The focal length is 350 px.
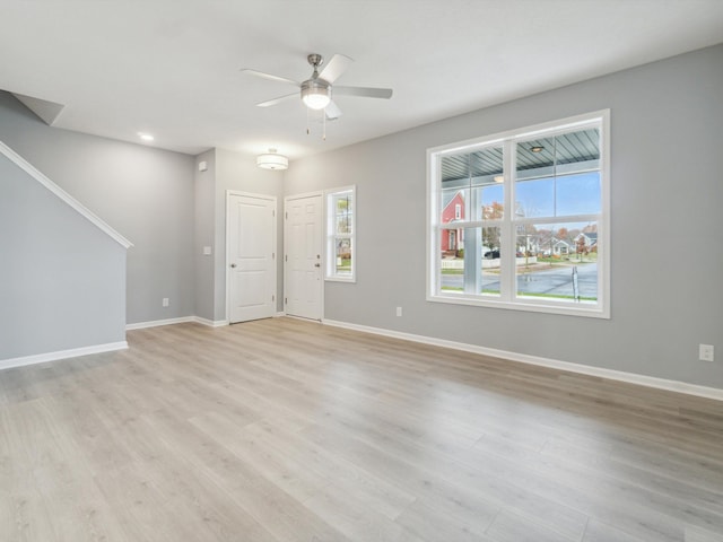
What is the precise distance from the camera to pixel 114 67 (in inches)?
126

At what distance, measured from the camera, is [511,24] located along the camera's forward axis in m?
2.56

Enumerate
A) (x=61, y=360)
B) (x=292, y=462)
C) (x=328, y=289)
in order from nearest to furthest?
(x=292, y=462)
(x=61, y=360)
(x=328, y=289)

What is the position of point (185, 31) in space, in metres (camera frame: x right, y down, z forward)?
(-1.33, -1.82, 2.67)

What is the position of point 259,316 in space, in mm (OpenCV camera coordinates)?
(-1803, 807, 6227)

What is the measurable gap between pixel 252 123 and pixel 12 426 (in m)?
3.77

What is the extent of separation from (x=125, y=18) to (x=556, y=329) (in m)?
4.52

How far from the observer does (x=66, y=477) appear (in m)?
1.84

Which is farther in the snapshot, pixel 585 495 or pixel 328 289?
pixel 328 289

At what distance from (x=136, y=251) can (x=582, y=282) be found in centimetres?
607

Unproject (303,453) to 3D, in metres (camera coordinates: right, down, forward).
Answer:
(-0.34, 1.07, 2.07)

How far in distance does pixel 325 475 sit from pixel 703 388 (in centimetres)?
315

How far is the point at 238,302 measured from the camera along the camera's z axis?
593 centimetres

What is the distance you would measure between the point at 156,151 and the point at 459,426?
5941mm

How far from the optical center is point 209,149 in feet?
18.9

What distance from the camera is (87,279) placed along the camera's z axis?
4.07m

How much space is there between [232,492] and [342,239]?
4397mm

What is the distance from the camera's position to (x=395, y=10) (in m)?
2.44

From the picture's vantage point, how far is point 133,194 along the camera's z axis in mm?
5465

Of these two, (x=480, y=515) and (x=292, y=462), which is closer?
(x=480, y=515)

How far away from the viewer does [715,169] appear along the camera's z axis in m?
2.83

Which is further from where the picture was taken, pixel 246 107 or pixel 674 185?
pixel 246 107

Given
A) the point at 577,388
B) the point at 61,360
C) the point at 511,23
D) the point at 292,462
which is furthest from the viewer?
the point at 61,360
